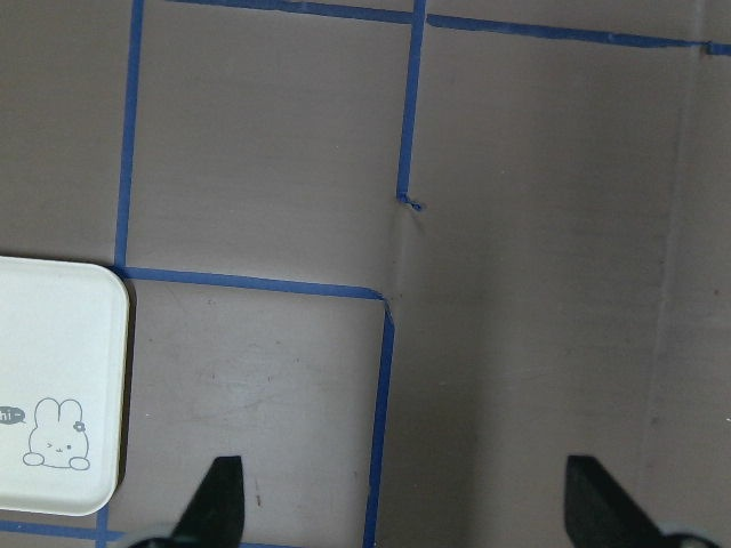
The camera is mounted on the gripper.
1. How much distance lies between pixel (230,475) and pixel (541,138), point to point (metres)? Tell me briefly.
The estimated distance from pixel (541,138) to pixel (230,475) is 0.417 m.
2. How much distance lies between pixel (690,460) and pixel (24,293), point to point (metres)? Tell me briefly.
The estimated distance from pixel (24,293) to pixel (690,460) is 0.615 m.
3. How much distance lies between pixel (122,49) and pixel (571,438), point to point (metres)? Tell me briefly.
The estimated distance from pixel (571,438) to pixel (122,49) is 0.524 m.
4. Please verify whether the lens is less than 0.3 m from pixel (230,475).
yes
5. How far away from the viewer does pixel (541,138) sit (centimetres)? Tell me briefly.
Pixel (541,138) lies at roughly 46.4 cm from the camera.
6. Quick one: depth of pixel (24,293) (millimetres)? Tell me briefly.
Pixel (24,293) is at a depth of 463 mm.
